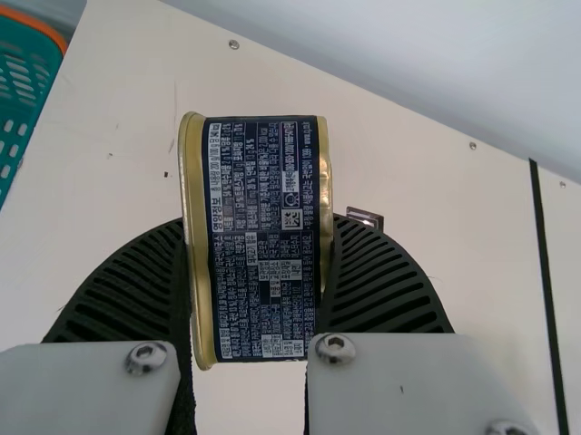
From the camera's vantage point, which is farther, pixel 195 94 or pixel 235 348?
pixel 195 94

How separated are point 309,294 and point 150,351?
0.197ft

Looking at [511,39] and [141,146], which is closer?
[141,146]

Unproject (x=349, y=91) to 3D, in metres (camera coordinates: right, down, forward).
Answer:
(0.090, -0.182, 0.533)

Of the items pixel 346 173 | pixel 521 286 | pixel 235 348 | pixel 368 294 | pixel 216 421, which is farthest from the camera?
pixel 521 286

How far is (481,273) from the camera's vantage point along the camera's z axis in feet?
1.83

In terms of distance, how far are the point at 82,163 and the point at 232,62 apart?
224 mm

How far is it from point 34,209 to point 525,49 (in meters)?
0.66

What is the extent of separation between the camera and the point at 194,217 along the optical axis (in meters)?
0.11

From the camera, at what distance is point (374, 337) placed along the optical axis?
69mm

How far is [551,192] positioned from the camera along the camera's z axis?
685 mm

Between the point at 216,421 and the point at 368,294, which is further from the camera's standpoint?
the point at 216,421

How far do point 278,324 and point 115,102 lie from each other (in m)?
0.36

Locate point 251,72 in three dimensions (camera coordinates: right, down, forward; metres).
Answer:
(-0.052, -0.184, 0.467)

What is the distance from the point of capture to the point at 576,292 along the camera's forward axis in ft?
2.13

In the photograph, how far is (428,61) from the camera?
0.56 meters

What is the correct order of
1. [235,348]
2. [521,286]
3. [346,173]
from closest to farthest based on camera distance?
[235,348]
[346,173]
[521,286]

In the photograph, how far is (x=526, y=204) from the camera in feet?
2.12

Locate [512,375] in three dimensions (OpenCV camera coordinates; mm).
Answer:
(339, 251, 535)

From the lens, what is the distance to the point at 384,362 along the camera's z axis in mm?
64

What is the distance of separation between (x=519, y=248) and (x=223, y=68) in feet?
1.85

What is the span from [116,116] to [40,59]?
0.17 metres

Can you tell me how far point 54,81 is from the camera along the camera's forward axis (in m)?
0.36
